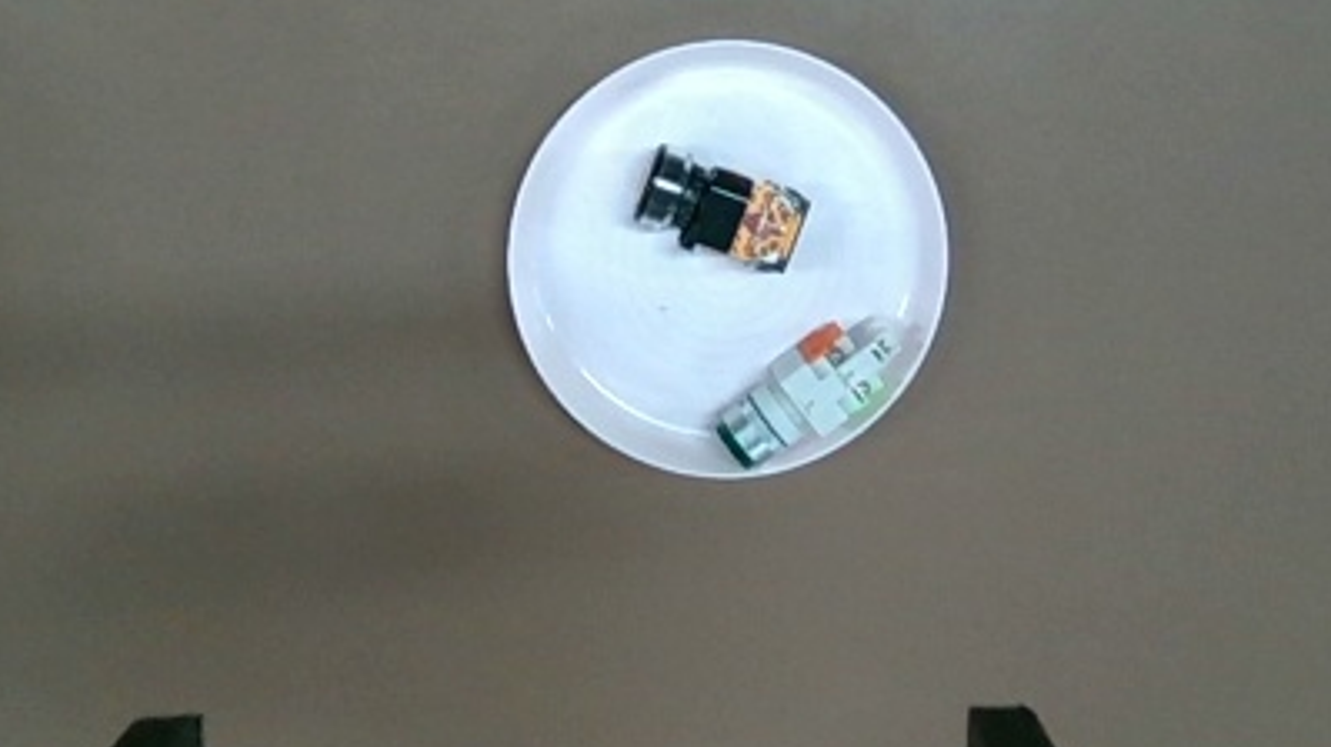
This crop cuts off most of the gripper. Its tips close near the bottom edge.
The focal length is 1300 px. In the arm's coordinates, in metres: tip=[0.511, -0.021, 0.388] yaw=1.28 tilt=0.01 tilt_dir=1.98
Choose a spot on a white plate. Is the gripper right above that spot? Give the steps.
White plate: at (645, 328)
Spot straight below the gripper: (631, 303)
Gap right in the picture ~ 0.005 m
Gap up in the picture ~ -0.011 m
Picture right, in the arm's axes = (cos(yaw), sin(yaw)) = (cos(1.28), sin(1.28)) = (0.287, 0.958)
Picture up, in the arm's axes = (-sin(yaw), cos(yaw)) = (-0.958, 0.287)
Move = gap right * picture right + gap up * picture up = 0.005 * (0.287, 0.958) + (-0.011) * (-0.958, 0.287) = (0.012, 0.002) m
New position = tip + move = (0.511, -0.021) + (0.012, 0.002) = (0.523, -0.019) m
Length of the move = sqrt(0.012**2 + 0.002**2) = 0.012 m
Lined up (within 0.02 m)? 0.012 < 0.02, so yes
